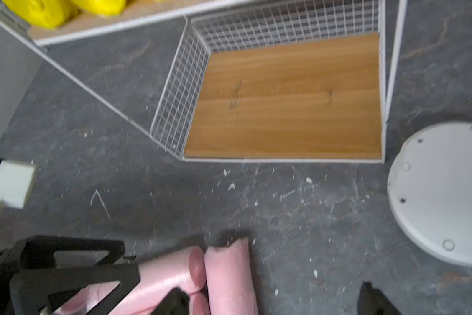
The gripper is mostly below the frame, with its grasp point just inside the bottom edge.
> The white round disc seen at <467, 183> left of the gripper? Return a boolean.
False
> Would the hand remain short of the white round disc seen at <467, 183> following a 300 mm forward move along its axis? Return a boolean.
False
